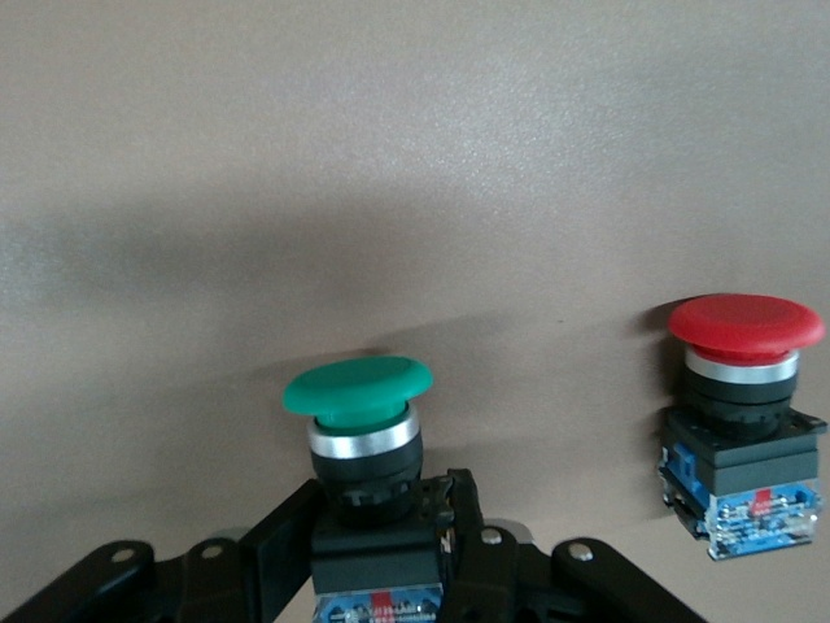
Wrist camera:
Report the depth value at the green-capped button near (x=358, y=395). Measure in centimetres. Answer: 12.3 centimetres.
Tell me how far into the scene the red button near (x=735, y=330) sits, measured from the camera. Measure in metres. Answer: 0.137 metres.
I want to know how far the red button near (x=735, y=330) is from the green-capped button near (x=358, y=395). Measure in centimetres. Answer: 10.4 centimetres.
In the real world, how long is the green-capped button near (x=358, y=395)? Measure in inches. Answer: 1.4 inches.
